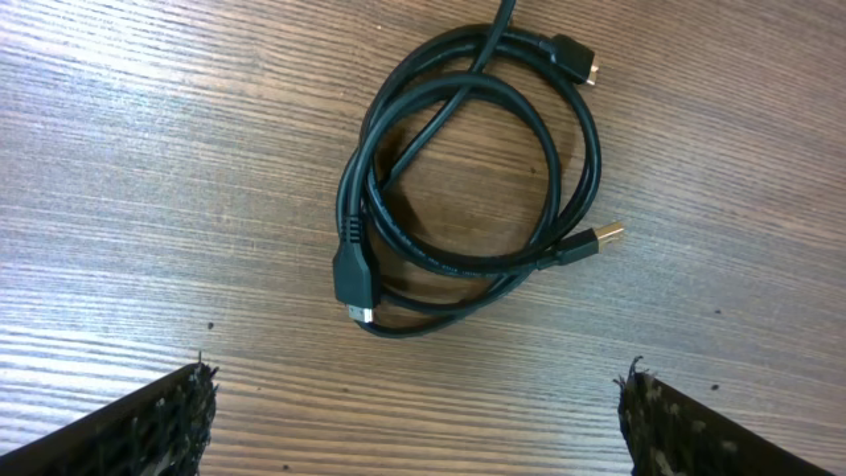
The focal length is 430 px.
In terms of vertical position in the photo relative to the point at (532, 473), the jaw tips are further up.
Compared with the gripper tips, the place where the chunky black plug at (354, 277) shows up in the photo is higher.
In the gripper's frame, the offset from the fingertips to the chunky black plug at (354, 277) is 2.9 cm to the left, 2.4 cm down and 8.9 cm forward.
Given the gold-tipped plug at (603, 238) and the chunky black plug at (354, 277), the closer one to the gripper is the chunky black plug.
